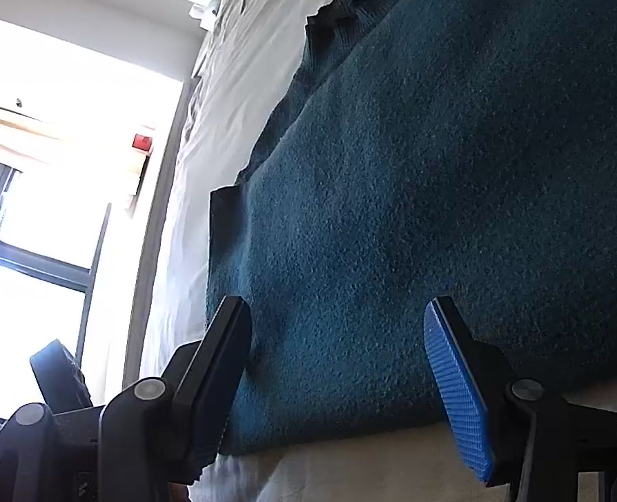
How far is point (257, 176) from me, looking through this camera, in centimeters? 38.4 centimeters
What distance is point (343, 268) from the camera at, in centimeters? 23.2 centimeters
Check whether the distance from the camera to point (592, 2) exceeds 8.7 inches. nope
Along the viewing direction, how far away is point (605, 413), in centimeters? 7.0 centimeters
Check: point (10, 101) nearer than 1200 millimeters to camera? nope
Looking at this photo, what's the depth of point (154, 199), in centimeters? 162.7 centimeters
